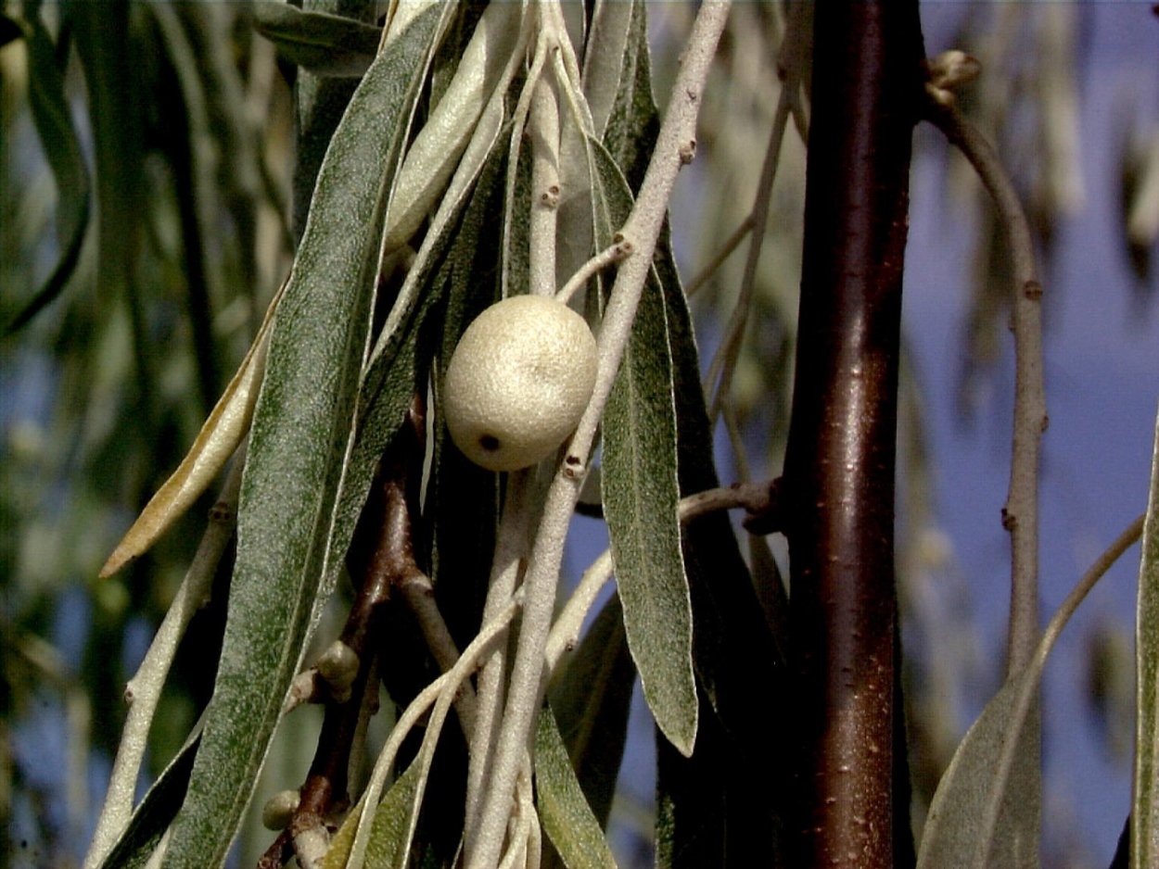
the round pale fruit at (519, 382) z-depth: 16.0 cm
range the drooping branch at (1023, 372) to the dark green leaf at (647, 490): 4.2 cm
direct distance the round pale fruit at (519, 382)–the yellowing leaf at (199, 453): 2.8 cm
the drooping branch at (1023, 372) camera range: 20.5 cm
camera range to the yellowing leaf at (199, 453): 17.5 cm
